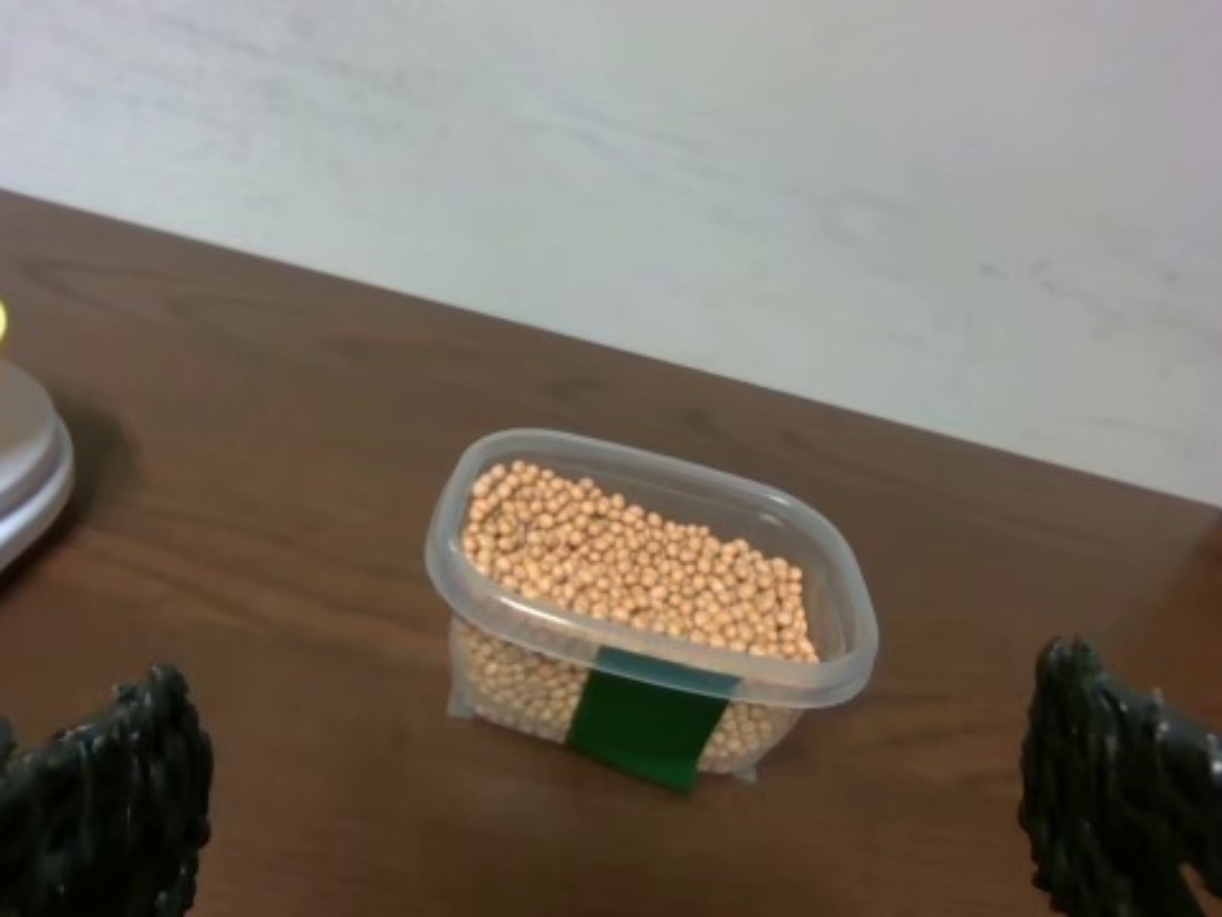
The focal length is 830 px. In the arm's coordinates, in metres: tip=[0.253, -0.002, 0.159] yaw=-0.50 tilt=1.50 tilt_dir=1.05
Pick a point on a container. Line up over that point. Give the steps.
Container: pixel (653, 668)
Spot straight below the gripper: below the picture
Gap right in the picture: about 0.040 m
Gap up in the picture: about 0.125 m
Picture right, in the arm's axes = (cos(yaw), sin(yaw)) = (cos(-0.50), sin(-0.50)) = (0.878, -0.479)
Picture up, in the arm's axes = (-sin(yaw), cos(yaw)) = (0.479, 0.878)
Move = gap right * picture right + gap up * picture up = 0.040 * (0.878, -0.479) + 0.125 * (0.479, 0.878) = (0.095, 0.091) m
New position = tip + move = (0.253, -0.002) + (0.095, 0.091) = (0.348, 0.089) m
Length of the move = sqrt(0.095^2 + 0.091^2) = 0.132 m
Already lined up (within 0.02 m)? 0.132 >= 0.02, so no
